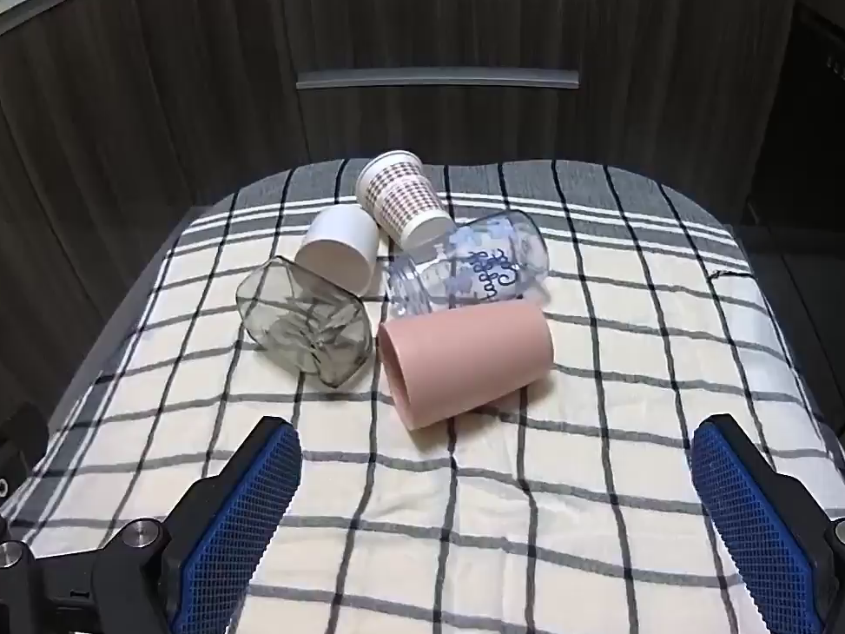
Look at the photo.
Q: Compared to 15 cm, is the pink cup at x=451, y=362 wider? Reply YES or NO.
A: NO.
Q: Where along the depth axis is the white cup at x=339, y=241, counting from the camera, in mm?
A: 418 mm.
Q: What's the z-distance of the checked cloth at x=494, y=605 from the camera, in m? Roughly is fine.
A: 0.26 m.
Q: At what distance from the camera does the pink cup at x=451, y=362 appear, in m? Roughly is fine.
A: 0.33 m.
